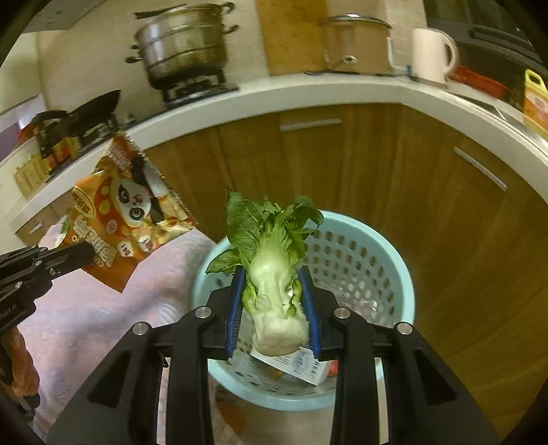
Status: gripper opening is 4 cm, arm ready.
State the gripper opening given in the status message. 4 cm
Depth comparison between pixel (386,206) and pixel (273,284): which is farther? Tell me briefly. I'd go with pixel (386,206).
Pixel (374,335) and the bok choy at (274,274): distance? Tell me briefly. roughly 2.3 in
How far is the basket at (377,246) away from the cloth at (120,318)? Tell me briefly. ~12.8 in
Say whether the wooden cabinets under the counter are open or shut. shut
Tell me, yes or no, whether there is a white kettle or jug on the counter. yes
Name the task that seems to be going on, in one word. sorting
